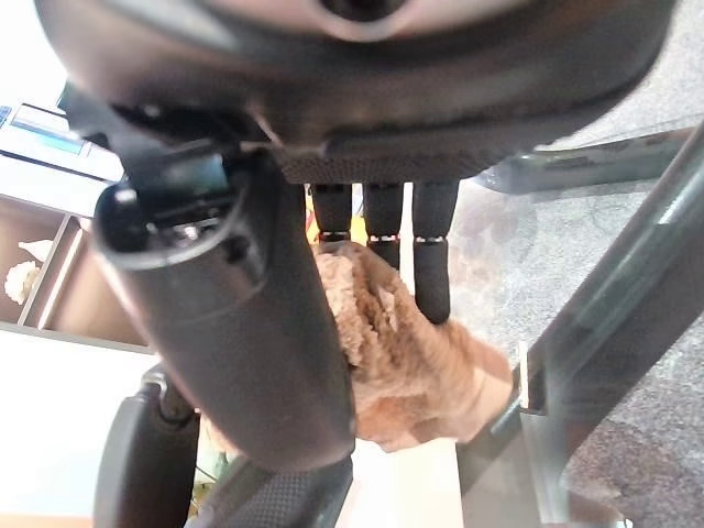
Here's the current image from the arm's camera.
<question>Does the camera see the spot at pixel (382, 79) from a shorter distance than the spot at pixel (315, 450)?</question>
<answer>Yes</answer>
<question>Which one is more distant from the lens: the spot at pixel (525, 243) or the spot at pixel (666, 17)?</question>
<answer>The spot at pixel (525, 243)</answer>
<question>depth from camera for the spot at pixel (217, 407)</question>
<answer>3 inches</answer>
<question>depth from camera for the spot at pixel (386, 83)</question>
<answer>2 inches</answer>
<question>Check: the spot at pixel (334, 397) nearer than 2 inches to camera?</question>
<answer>No</answer>
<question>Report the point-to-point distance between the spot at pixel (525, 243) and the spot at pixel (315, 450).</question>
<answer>31 inches</answer>
